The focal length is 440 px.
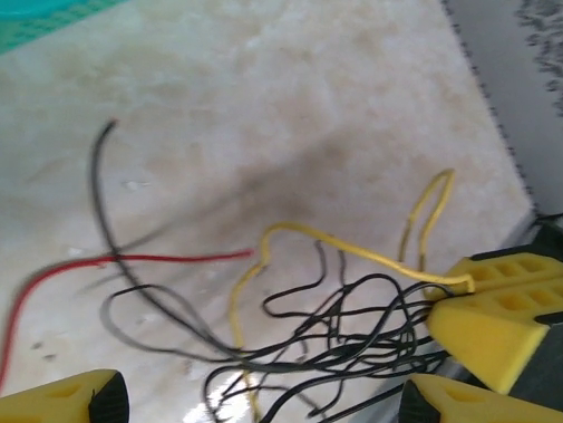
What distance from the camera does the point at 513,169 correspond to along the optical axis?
1.760 feet

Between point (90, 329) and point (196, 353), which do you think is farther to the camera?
point (196, 353)

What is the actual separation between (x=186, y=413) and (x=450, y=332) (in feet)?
0.51

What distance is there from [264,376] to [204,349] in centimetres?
4.7

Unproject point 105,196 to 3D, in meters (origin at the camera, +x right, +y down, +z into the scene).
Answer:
(-0.101, -0.008, 0.247)

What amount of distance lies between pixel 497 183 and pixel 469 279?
37.6 cm

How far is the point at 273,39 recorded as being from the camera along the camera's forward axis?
352 mm

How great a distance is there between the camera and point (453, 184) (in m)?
0.45

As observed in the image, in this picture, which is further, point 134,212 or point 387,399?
point 387,399

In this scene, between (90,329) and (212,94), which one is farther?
(212,94)

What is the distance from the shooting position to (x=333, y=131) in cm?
36.9

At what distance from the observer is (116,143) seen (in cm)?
25.8

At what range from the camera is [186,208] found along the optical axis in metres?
0.28

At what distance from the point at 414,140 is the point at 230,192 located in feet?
0.72

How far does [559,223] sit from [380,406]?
1.338 feet

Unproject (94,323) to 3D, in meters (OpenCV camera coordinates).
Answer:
(-0.100, 0.060, 0.227)

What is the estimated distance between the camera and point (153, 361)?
0.790 feet

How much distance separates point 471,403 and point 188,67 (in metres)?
0.28

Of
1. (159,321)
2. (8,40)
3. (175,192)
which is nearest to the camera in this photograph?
(8,40)

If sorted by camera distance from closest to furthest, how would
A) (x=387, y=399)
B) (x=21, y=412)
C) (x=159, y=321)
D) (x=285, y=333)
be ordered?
(x=21, y=412) < (x=159, y=321) < (x=285, y=333) < (x=387, y=399)

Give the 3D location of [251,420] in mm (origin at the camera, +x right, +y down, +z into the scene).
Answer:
(-19, 131, 267)

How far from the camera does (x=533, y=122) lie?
0.58 meters

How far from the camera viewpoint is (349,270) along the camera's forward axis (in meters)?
0.34
